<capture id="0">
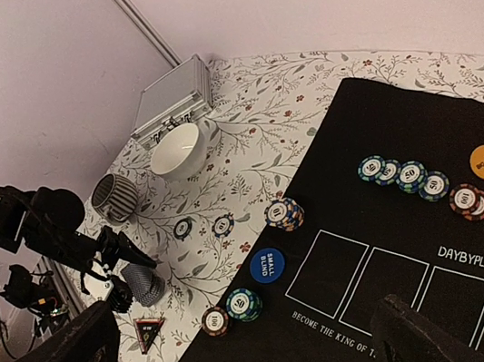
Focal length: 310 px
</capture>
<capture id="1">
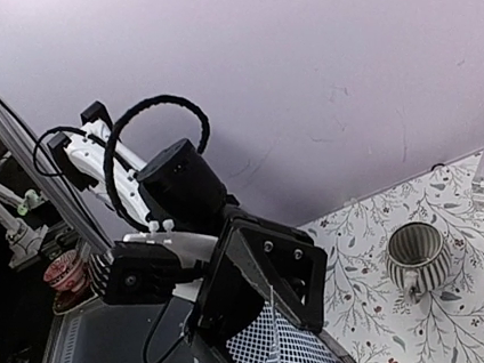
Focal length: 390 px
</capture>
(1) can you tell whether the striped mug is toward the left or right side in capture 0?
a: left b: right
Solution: a: left
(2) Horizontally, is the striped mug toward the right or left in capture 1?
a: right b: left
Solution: a: right
